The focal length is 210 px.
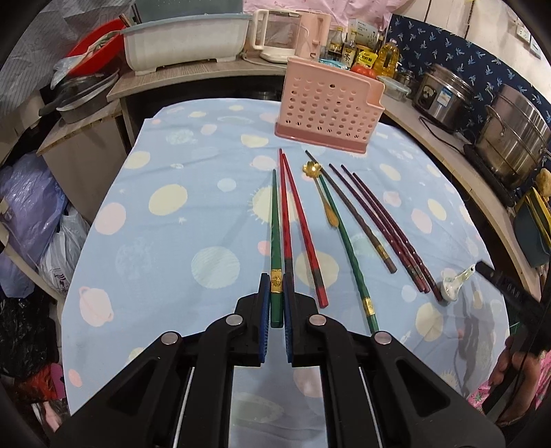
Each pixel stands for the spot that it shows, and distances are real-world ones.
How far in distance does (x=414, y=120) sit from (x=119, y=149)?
994 millimetres

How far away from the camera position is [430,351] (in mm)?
164

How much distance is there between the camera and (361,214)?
0.906ft

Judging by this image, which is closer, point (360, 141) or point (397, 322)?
point (397, 322)

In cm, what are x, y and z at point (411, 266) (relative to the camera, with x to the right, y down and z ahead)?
(17.4, 5.4, 22.9)

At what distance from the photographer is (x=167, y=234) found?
21.1 centimetres

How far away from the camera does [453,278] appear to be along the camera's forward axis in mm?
231

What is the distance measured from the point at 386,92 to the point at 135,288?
0.997 meters

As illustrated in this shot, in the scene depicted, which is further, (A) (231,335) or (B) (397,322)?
(B) (397,322)

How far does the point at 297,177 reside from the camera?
0.299 metres

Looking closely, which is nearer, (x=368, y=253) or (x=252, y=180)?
(x=368, y=253)

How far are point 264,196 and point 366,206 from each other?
0.144m

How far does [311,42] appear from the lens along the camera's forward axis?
61.1 centimetres

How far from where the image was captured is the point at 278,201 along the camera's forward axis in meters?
0.266

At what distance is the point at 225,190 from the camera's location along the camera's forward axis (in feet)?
0.864

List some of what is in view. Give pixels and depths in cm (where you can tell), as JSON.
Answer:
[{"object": "gold spoon", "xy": [312, 169], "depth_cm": 30.2}, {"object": "green chopstick", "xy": [274, 221], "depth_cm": 23.9}, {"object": "pink perforated basket", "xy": [331, 107], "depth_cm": 30.9}, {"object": "white tub", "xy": [186, 41]}]

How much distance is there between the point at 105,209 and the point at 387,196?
420 millimetres

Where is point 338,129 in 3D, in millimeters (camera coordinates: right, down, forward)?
(113, -170, 344)
